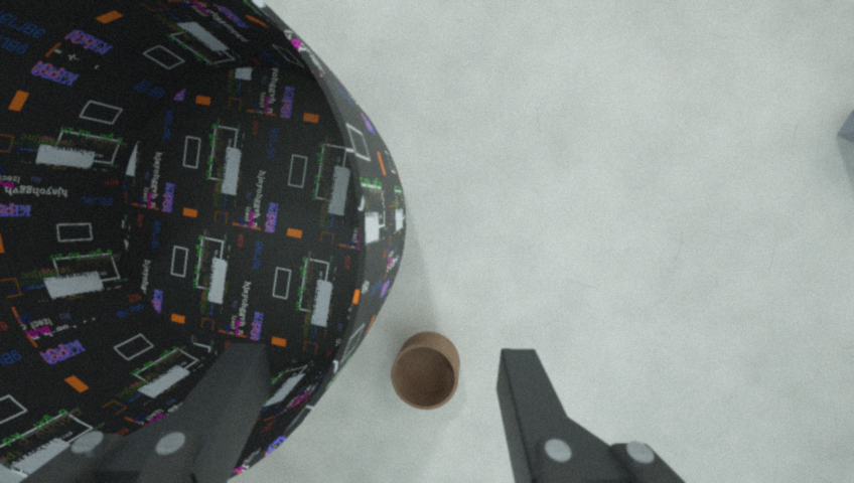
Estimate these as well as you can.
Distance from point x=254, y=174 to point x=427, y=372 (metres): 0.142
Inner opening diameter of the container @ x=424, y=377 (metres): 0.030
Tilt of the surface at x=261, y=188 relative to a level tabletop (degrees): 0
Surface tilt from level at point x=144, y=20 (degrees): 87
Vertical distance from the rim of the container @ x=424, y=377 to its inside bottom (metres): 0.017
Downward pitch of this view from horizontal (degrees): 81
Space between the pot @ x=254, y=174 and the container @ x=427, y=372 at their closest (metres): 0.020
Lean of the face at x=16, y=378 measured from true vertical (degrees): 2
